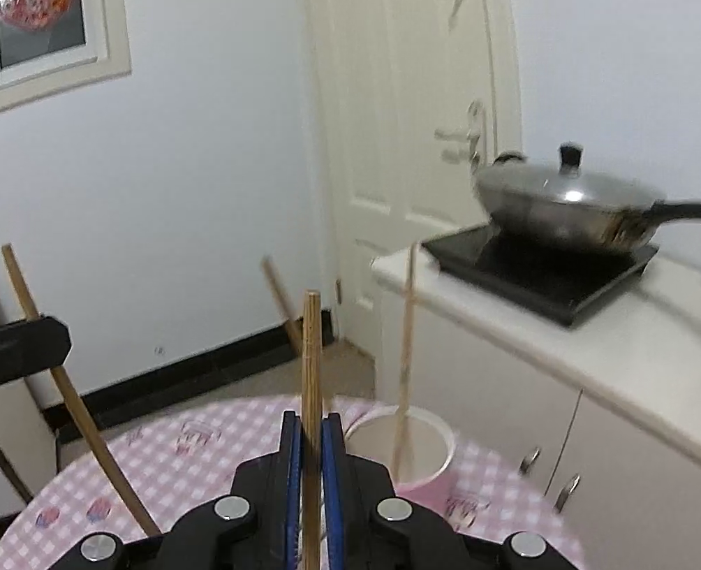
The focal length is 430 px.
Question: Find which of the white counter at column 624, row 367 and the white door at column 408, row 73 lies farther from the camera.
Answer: The white door.

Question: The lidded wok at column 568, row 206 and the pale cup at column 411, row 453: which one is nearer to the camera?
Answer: The pale cup.

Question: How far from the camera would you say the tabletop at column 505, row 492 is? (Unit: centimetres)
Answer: Approx. 35.3 cm.

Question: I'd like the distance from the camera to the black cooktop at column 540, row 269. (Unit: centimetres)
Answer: Approx. 56.2 cm.

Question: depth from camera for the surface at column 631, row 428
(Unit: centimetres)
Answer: Approx. 35.8 cm.

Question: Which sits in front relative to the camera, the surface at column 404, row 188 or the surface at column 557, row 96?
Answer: The surface at column 557, row 96.

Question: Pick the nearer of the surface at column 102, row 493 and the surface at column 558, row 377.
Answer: The surface at column 102, row 493.

